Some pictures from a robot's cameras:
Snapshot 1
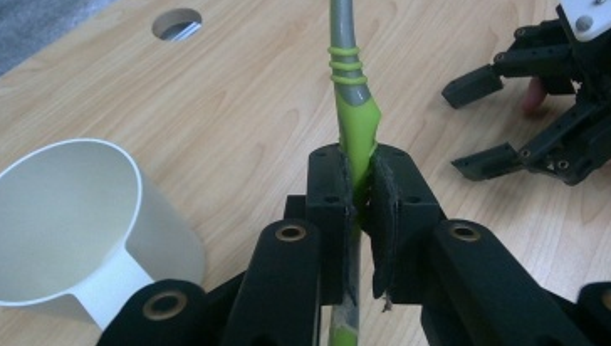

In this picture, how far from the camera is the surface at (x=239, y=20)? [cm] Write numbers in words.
Thirty-six centimetres
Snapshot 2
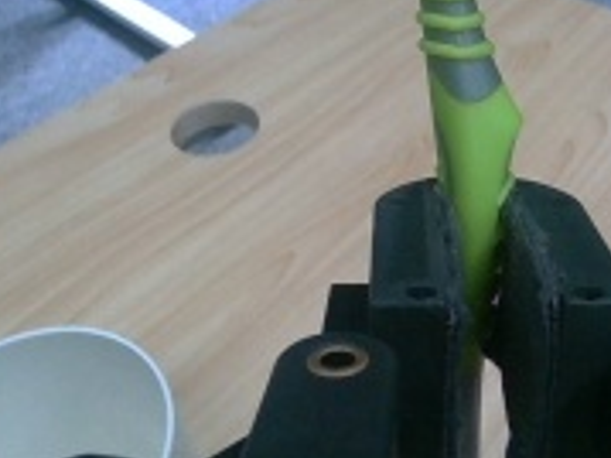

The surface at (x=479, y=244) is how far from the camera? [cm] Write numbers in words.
Ten centimetres
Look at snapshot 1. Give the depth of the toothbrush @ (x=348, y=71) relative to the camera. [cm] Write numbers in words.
Nine centimetres
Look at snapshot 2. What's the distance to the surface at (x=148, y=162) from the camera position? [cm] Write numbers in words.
Forty-two centimetres
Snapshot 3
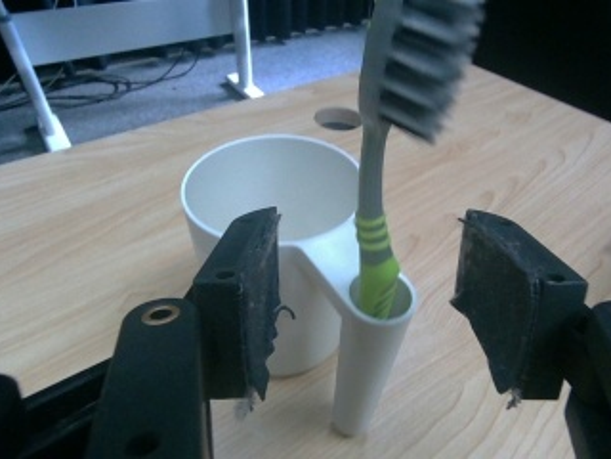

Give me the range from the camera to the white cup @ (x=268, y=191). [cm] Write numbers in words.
Twenty-one centimetres
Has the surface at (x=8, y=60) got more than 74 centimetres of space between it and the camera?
Yep
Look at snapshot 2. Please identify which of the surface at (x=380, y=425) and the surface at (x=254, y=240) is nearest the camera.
The surface at (x=380, y=425)
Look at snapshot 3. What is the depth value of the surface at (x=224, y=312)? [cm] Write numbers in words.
Seven centimetres
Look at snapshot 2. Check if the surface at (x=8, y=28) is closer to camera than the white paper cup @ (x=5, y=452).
Nope
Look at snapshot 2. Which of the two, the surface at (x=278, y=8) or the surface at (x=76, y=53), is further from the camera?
The surface at (x=76, y=53)
